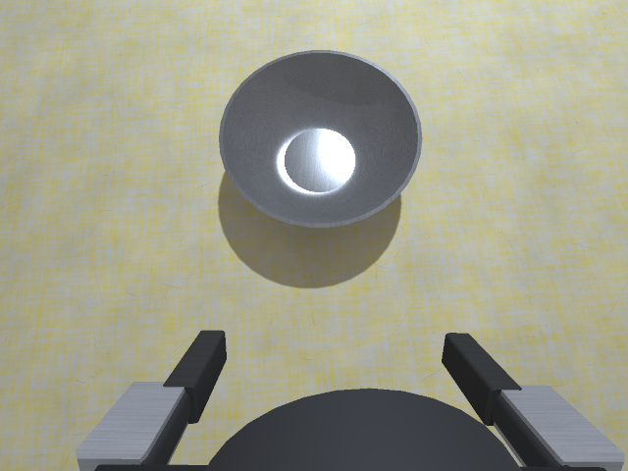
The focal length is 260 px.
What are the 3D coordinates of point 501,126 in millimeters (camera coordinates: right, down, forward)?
(176, -103, 247)

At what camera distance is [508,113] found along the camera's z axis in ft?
0.822

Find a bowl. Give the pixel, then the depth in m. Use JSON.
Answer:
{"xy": [320, 138], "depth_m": 0.242}

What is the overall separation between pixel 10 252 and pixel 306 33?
342 mm

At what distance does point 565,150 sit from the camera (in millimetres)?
240

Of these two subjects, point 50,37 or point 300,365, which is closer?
point 300,365

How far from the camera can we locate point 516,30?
0.275m

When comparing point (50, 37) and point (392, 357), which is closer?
point (392, 357)

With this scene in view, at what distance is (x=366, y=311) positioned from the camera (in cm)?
20.8

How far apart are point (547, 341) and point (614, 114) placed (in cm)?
22.7

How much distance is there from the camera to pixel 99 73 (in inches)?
10.60

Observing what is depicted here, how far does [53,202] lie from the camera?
0.235 metres

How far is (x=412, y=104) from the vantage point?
201mm

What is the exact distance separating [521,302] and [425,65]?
237 mm

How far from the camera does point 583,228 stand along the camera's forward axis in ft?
0.728

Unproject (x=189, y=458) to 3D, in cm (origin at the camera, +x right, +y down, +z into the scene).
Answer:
(-8.7, 15.7, 18.5)

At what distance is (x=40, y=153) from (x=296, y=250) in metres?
0.259

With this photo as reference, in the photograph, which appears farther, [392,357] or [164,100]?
[164,100]
